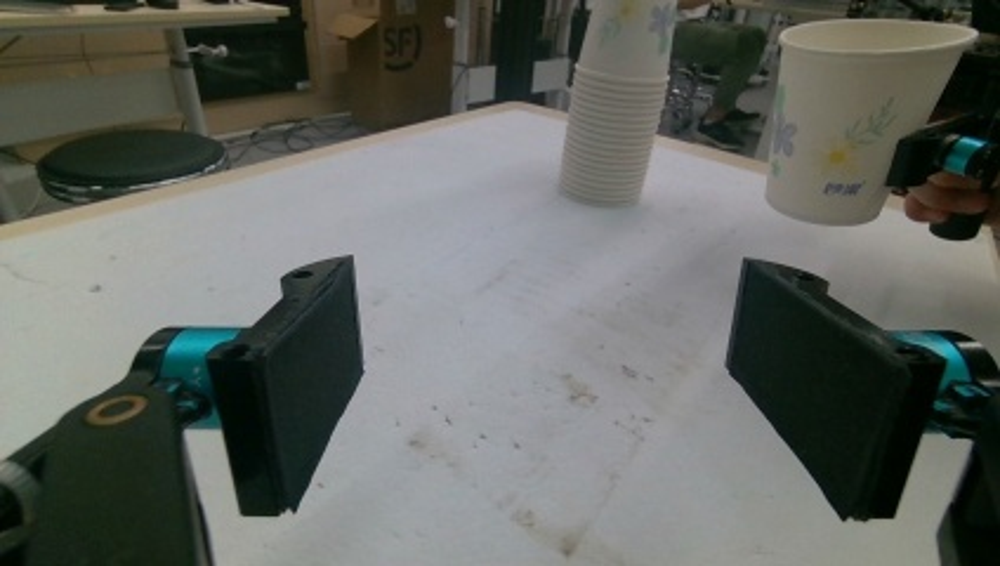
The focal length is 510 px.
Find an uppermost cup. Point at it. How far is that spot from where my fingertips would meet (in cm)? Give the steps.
Where the fingertips would meet: at (543, 316), depth ≈ 11.4 cm
Uppermost cup: at (630, 29), depth ≈ 35.4 cm
Forward = object depth − fingertip depth = 35.4 − 11.4 = 24.0 cm
Right of the fingertips ≈ 8.1 cm
Down from the fingertips ≈ -18.3 cm
Straight-line distance = √(forward² + right² + down²) = √(24.0² + 8.1² + (-18.3)²) = 31.2 cm
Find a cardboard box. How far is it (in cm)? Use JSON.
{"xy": [402, 41], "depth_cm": 238.5}
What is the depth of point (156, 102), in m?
1.704
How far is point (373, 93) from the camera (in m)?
2.478
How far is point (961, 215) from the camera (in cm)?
29.6
